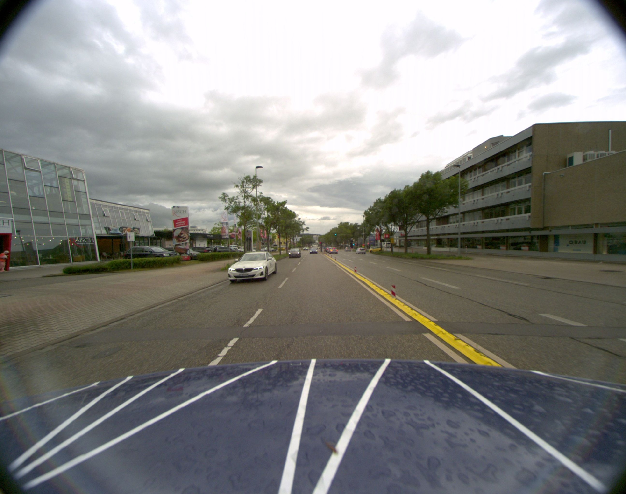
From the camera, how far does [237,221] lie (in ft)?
107

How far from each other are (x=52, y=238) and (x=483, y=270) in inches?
1496

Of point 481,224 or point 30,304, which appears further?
point 481,224

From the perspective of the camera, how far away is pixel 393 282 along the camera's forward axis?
34.0 ft

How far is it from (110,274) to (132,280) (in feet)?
13.7

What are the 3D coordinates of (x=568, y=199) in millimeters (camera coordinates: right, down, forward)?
(28893, -5703, 24963)

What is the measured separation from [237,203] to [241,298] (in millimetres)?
12284

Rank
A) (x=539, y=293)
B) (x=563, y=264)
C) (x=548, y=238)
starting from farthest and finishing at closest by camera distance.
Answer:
(x=548, y=238), (x=563, y=264), (x=539, y=293)

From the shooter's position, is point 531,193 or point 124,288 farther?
point 531,193

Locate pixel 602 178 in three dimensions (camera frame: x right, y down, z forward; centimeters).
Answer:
(2867, -702, 2183)

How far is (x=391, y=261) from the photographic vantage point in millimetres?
23589

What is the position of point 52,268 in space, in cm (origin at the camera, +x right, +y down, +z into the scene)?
(-2387, 173, 2003)

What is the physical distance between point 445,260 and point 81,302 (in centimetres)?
2730

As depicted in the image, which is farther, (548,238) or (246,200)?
(548,238)

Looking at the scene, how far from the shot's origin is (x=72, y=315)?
18.9 ft

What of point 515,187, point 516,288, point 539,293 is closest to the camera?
point 539,293

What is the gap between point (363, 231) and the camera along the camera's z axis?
2608 inches

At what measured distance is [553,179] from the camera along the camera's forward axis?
87.0 ft

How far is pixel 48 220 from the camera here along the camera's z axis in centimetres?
2126

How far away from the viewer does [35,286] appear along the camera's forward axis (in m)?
9.90

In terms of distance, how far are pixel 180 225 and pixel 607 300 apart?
2751 centimetres

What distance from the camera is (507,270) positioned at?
1471cm

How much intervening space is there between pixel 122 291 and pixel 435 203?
28857 mm
